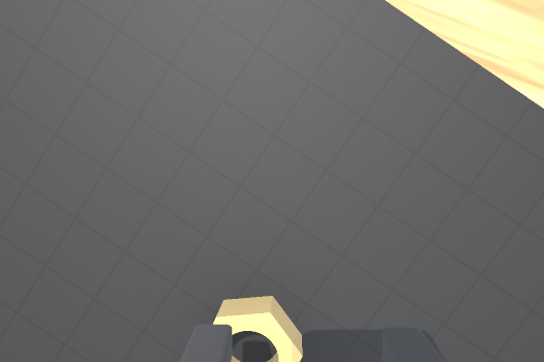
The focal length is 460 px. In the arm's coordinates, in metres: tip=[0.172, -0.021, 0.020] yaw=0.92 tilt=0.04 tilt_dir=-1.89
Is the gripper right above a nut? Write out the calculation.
Nut: pixel (268, 324)
Where the gripper would land: (302, 277)
Gap right in the image ~ -0.015 m
Gap up in the image ~ -0.014 m
Image right, in the arm's axes = (cos(yaw), sin(yaw)) = (cos(0.92), sin(0.92)) = (0.606, 0.796)
Image up, in the arm's axes = (-sin(yaw), cos(yaw)) = (-0.796, 0.606)
Move = gap right * image right + gap up * image up = -0.015 * (0.606, 0.796) + (-0.014) * (-0.796, 0.606) = (0.002, -0.020) m
Goal = tip + move = (0.172, -0.021) + (0.002, -0.020) = (0.174, -0.041) m
Distance to move = sqrt(0.002**2 + (-0.020)**2) = 0.02010 m
Lined up (within 0.02 m)? 0.02010 >= 0.02, so no
